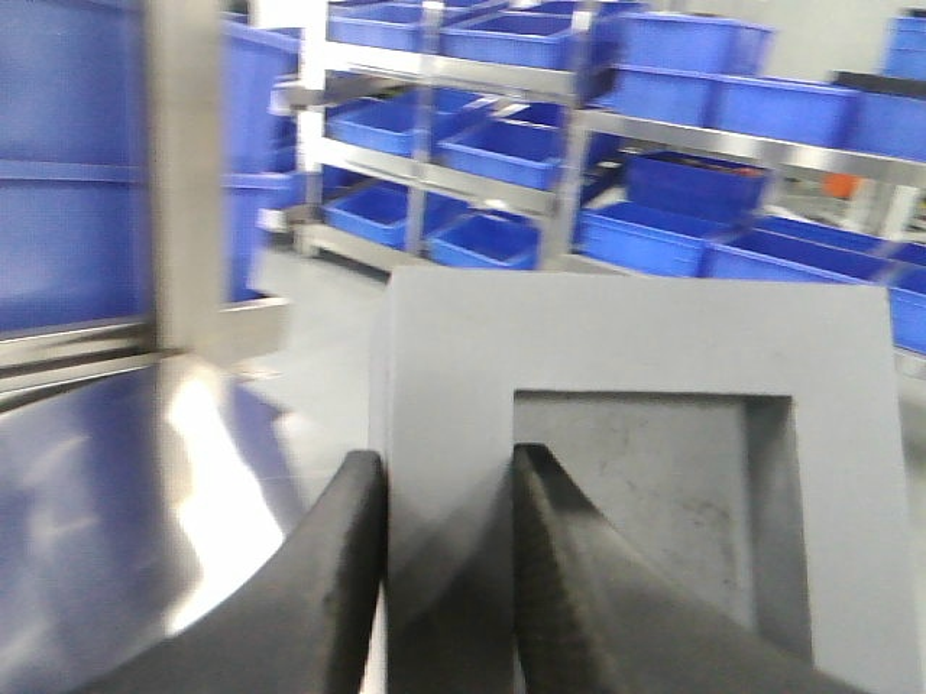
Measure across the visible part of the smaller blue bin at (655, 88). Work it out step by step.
Real size ≈ 15.9 cm
Edge pixels: (651, 119), (659, 68)
Size in pixels = √((659 - 651)² + (119 - 68)²) = 52 px
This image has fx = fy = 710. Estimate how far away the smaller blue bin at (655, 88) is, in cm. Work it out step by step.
Distance = focal length × real size / size in pixels = 710 × 15.9 / 52 = 217.1 cm
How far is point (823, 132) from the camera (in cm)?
200.2
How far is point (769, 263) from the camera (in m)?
2.192
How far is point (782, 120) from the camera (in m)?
2.071
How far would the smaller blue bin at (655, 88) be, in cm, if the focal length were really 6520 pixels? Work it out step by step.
Distance = focal length × real size / size in pixels = 6520 × 15.9 / 52 = 1993.6 cm
